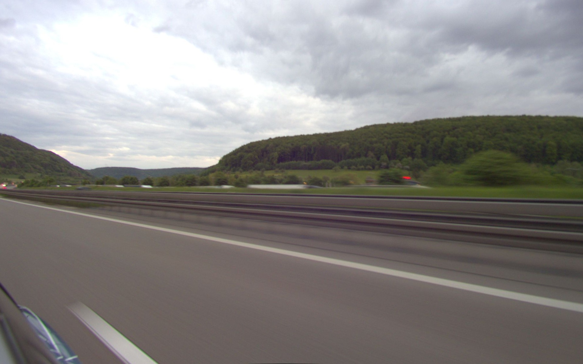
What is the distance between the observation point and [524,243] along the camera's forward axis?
490 cm

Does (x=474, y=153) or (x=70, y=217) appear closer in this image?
(x=70, y=217)

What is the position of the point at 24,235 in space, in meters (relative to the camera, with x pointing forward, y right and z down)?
(9.05, -7.85, 1.58)

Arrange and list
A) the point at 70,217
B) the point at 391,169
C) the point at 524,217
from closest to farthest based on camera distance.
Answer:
the point at 524,217 → the point at 70,217 → the point at 391,169

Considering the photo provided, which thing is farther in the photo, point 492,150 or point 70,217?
point 492,150

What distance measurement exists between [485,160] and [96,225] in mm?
49652

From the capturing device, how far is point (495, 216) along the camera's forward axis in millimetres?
7170

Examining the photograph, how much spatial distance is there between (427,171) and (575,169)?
3050cm

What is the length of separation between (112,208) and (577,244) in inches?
773

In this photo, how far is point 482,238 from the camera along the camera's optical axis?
17.3 feet

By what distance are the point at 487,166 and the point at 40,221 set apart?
50273 millimetres

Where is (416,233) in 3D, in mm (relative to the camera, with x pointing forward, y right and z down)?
(6000, 2565, 1002)

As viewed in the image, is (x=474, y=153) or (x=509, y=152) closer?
(x=509, y=152)

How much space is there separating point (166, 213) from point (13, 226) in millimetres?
5764

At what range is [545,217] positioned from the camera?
21.4ft

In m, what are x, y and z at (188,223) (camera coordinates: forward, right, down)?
(11.61, -3.78, 1.58)

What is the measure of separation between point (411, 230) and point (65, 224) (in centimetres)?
1212

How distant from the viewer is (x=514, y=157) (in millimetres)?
44035

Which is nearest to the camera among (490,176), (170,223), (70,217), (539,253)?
(539,253)

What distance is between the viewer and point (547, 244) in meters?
4.68

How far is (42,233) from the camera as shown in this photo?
30.8 ft

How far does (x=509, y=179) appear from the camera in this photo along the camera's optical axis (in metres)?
44.4

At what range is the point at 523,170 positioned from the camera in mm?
42379
